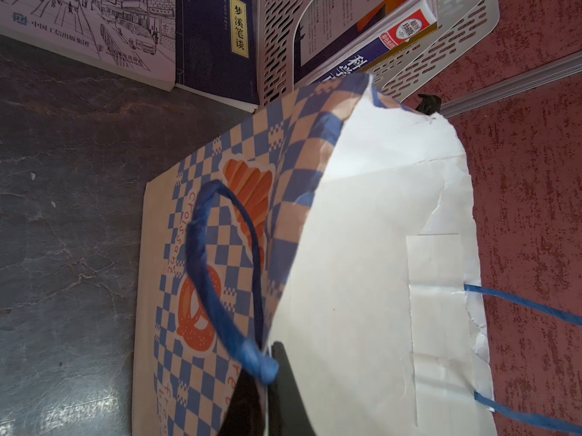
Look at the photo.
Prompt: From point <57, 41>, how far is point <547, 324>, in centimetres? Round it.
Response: roughly 102cm

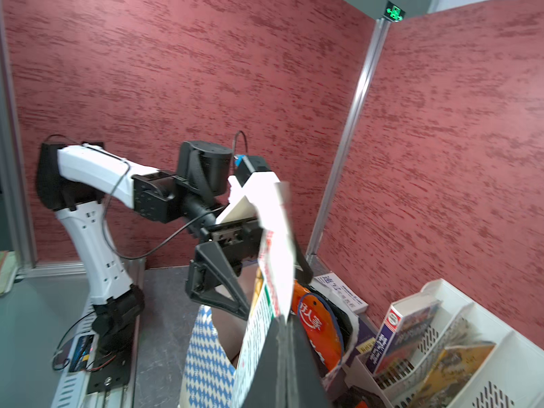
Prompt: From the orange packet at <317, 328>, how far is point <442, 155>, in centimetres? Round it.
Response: roughly 56cm

